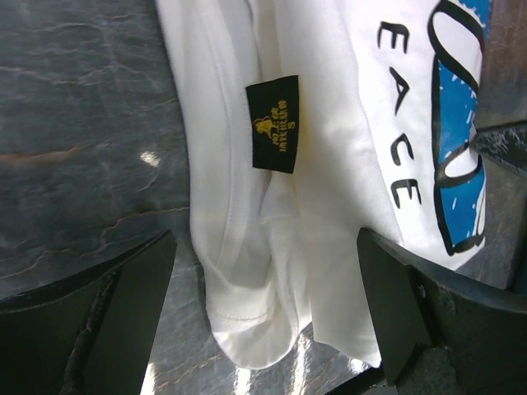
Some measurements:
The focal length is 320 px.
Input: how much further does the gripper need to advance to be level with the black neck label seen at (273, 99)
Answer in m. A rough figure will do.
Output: ~0.04 meters.
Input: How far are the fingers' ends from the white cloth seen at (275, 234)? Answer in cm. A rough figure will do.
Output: ~2 centimeters.
